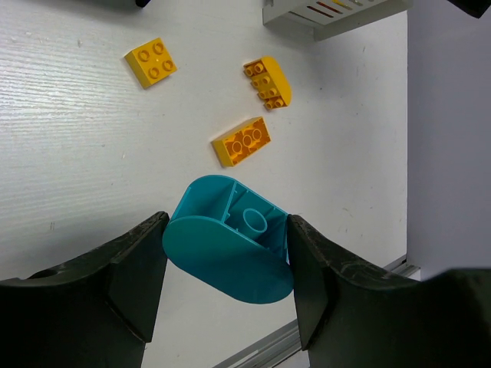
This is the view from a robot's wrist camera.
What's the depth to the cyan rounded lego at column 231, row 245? 12.4 cm
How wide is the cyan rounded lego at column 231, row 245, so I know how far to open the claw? 5.7 cm
